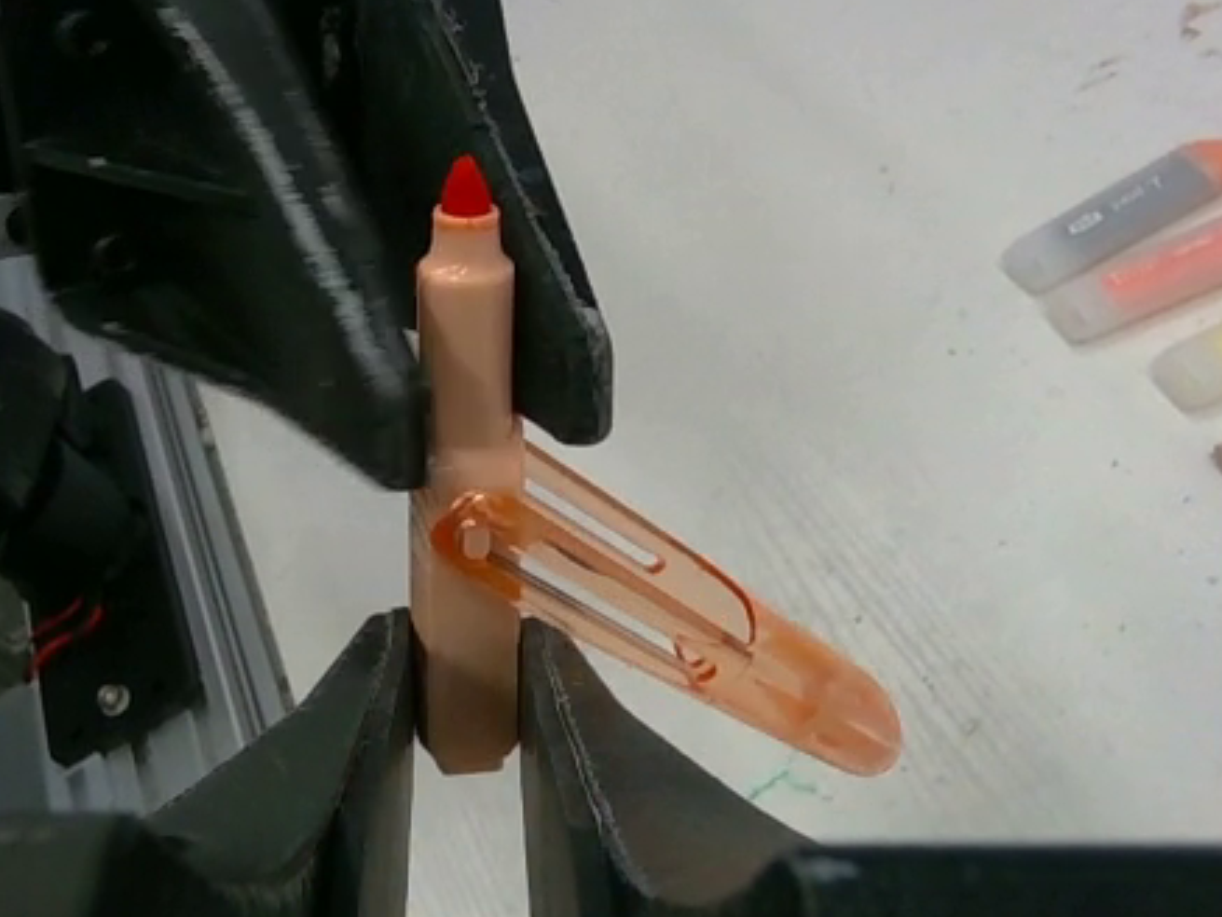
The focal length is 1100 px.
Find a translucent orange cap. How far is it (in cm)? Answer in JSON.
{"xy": [580, 560], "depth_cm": 12.9}
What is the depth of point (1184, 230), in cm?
39.5
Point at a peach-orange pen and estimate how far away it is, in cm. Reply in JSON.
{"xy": [468, 624], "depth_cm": 12.6}
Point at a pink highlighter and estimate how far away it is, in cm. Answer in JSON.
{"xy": [1195, 261], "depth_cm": 38.6}
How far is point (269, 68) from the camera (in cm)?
11.5
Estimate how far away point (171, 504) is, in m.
0.51
